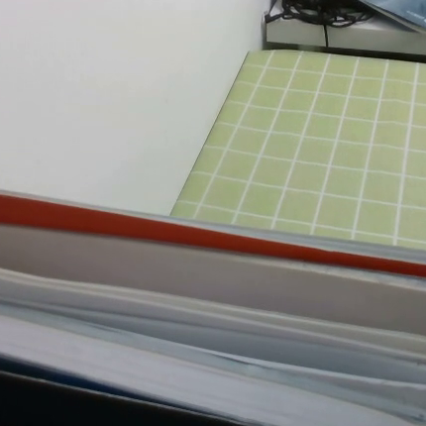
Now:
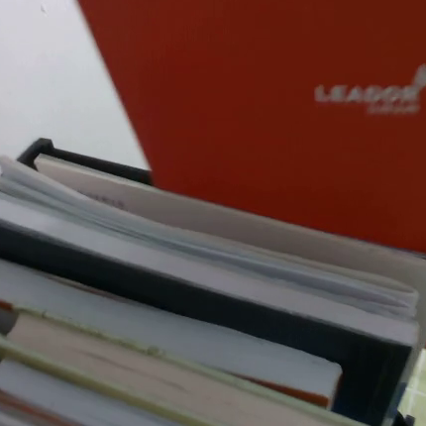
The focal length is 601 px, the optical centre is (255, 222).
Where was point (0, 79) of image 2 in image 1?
out of view
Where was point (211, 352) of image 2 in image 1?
out of view
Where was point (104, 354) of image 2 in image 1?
out of view
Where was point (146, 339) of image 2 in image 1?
out of view
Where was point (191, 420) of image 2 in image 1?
out of view
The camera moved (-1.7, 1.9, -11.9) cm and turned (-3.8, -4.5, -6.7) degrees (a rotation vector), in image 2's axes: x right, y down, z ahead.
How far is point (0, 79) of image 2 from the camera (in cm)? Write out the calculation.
In image 1: out of view, so can't triangulate
Estimated depth ≈ 32.2 cm
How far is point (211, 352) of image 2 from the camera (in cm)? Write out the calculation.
In image 1: out of view, so can't triangulate
Estimated depth ≈ 27.1 cm
